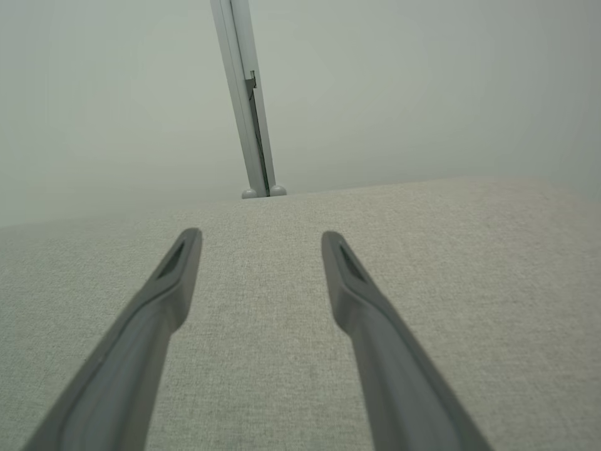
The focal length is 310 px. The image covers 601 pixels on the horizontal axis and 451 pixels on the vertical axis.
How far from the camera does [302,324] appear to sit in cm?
23.6

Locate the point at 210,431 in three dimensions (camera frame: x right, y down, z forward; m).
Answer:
(-0.054, 0.124, 0.178)

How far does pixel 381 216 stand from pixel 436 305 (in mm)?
135

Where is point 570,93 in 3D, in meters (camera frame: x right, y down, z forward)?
(0.509, -0.250, 0.608)

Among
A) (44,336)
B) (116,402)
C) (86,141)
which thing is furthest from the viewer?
(86,141)

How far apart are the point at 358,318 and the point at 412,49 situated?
2.080 feet

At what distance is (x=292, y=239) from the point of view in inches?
13.00

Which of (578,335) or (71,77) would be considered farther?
(71,77)

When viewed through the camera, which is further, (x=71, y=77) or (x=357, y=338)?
(x=71, y=77)

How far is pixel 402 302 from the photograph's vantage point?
9.84 inches

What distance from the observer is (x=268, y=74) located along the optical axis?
23.71 inches

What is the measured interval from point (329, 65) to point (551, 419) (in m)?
0.593

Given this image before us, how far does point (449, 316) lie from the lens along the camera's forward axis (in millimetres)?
238

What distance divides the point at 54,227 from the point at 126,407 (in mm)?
532

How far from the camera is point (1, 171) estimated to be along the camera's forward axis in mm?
718

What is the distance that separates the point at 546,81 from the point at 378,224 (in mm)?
524

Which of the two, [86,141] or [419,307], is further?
[86,141]

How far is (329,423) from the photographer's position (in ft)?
0.590

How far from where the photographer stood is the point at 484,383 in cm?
19.6

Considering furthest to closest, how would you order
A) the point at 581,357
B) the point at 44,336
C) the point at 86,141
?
the point at 86,141
the point at 44,336
the point at 581,357

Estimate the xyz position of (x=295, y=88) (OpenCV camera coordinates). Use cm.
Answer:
(-1.0, -27.8, 61.5)

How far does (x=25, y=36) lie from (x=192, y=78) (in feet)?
1.196

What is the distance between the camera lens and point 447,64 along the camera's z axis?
1.932 feet
